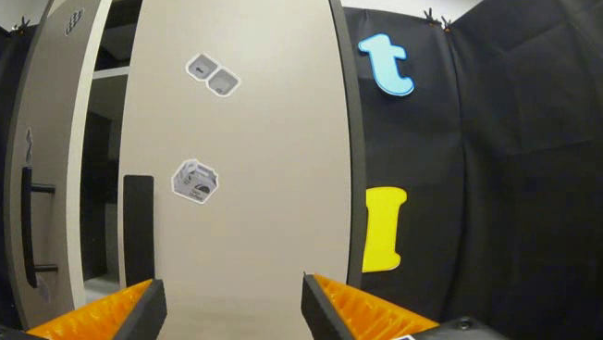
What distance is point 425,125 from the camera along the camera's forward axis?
0.976 metres

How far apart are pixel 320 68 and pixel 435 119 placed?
2.613 ft

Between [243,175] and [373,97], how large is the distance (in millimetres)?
784

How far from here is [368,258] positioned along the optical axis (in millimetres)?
921

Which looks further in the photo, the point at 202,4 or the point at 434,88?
the point at 434,88

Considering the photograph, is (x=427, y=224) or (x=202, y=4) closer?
(x=202, y=4)

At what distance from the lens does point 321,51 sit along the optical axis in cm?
33.9

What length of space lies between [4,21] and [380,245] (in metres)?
2.433

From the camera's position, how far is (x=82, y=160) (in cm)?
48.7

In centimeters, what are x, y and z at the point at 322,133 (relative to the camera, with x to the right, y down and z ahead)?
(2.4, -4.5, 32.7)

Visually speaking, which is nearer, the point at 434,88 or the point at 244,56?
the point at 244,56

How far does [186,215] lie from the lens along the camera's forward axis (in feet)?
0.985

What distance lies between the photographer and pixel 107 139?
0.573m

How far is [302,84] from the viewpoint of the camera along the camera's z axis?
330 millimetres

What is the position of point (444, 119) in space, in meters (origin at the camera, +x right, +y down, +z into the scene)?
(0.534, -0.192, 0.983)

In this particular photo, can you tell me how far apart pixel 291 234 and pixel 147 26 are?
0.354 metres

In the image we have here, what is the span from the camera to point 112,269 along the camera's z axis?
0.561 m

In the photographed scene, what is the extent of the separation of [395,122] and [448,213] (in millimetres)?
402

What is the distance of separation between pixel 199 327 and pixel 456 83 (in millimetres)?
1172

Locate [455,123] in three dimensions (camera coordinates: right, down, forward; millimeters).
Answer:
(585, -174, 987)

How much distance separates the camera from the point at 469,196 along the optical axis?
0.927 meters
